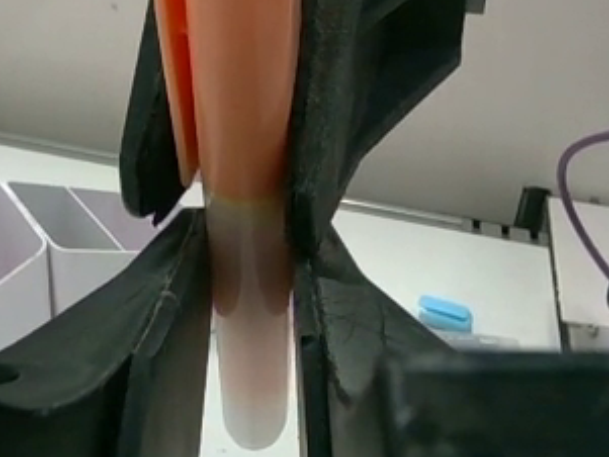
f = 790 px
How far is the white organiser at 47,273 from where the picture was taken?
0.504 m
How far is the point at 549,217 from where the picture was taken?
0.811 m
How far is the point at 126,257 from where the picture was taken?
0.531 m
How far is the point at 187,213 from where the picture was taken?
0.139 m
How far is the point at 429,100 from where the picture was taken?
0.813 m
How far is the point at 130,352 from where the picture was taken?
0.083 m
